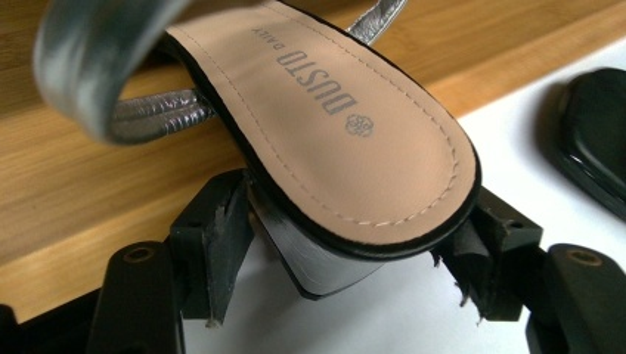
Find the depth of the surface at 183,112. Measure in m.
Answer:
0.097 m.
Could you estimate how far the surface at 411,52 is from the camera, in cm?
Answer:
17.4 cm.
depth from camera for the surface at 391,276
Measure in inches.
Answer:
5.1 in.
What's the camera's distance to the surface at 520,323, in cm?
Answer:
12.0 cm.
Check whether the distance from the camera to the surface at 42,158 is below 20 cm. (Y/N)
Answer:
Y.
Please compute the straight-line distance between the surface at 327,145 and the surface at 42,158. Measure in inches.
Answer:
4.7 in.
